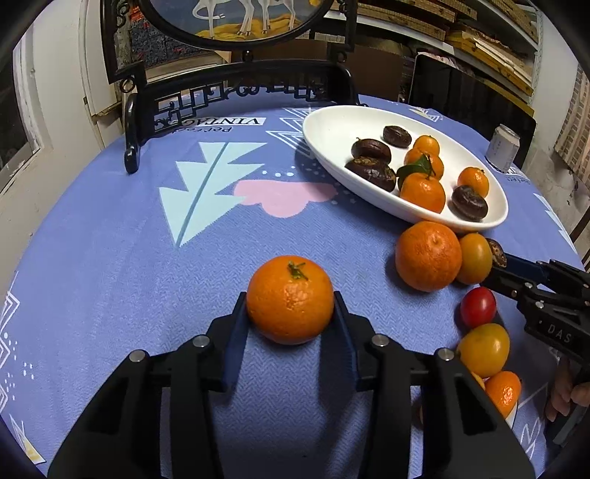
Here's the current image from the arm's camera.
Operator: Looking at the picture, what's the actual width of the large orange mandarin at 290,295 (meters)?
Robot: 0.041 m
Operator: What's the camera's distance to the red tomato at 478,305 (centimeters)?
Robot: 10.6 cm
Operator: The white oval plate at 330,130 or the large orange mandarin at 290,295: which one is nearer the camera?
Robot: The large orange mandarin
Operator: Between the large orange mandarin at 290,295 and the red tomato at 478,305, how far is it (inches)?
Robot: 4.9 in
